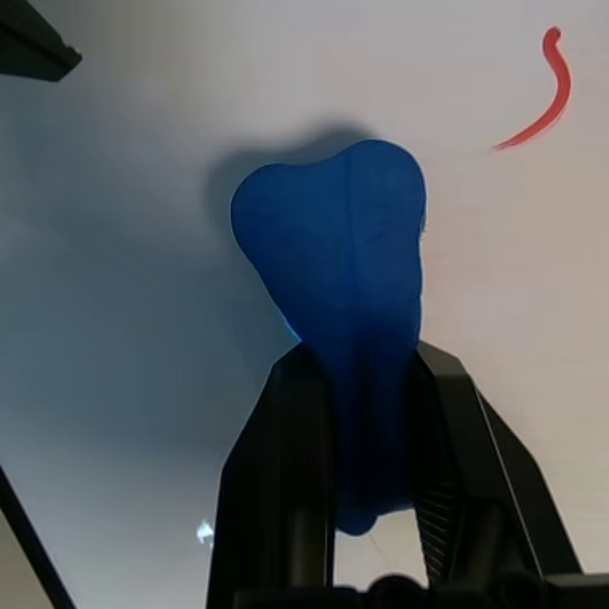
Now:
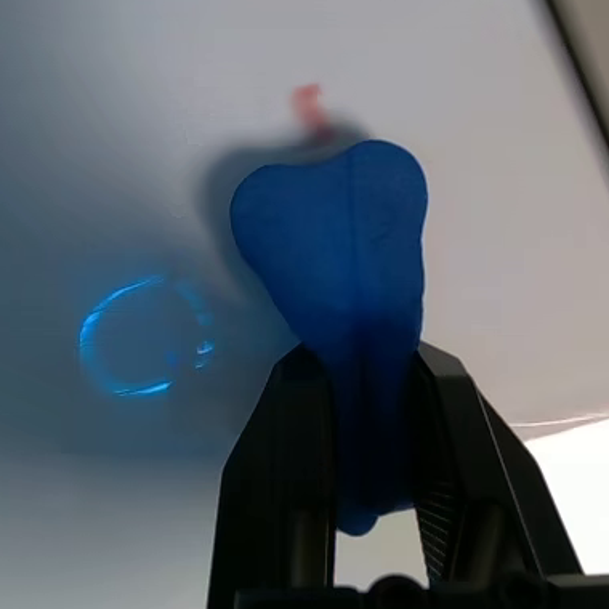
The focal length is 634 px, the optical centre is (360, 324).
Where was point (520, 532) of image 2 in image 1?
on the gripper
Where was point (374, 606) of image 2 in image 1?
on the gripper
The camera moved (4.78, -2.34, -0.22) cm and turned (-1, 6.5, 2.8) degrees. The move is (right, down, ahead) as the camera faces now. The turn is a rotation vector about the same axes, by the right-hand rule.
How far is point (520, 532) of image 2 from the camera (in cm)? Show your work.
In image 1: it moves with the camera, so can't triangulate
Depth by eye ≈ 8.3 cm
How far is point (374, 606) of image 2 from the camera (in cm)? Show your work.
In image 1: it moves with the camera, so can't triangulate
Depth by eye ≈ 6.4 cm
